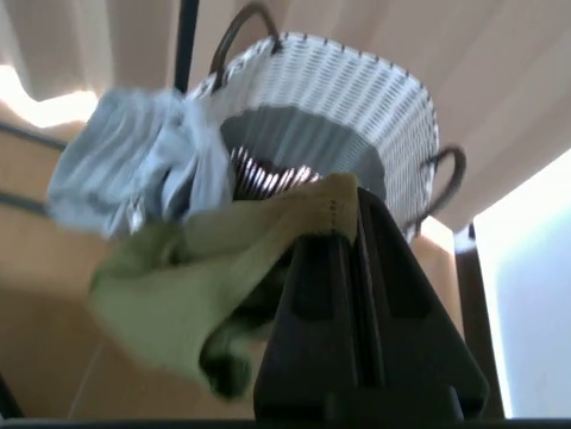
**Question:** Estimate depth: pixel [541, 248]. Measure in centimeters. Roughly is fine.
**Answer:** ~83 centimeters

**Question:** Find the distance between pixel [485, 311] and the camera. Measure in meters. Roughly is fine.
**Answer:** ~0.94 meters

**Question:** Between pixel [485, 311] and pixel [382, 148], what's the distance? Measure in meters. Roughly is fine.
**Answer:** ~0.53 meters

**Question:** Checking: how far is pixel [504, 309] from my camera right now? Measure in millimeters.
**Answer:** ~887 millimeters

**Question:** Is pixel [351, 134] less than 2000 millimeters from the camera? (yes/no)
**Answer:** Yes

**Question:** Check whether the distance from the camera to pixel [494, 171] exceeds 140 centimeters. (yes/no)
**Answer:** No

